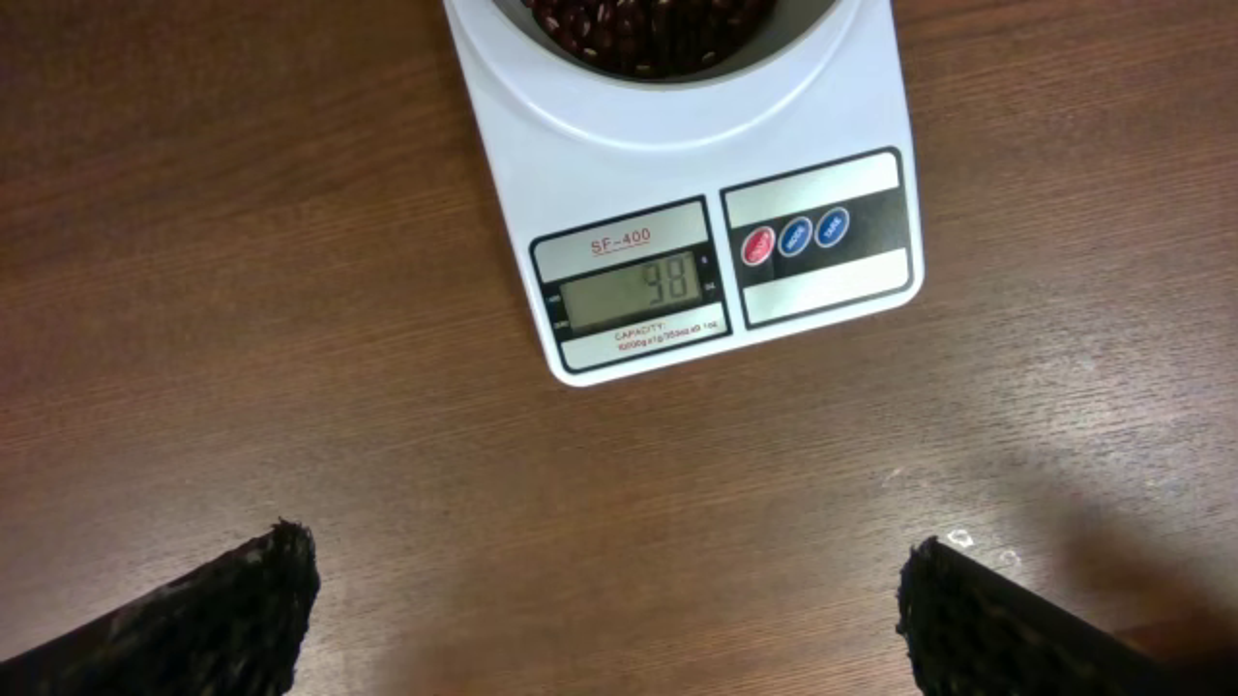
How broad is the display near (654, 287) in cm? Edge to edge, the display near (654, 287) spans 1.9 cm.
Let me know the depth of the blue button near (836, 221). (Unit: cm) From the look of it, the blue button near (836, 221) is 23.8 cm from the camera.
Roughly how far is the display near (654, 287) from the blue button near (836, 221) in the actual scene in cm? The Euclidean distance from the display near (654, 287) to the blue button near (836, 221) measures 7.3 cm.
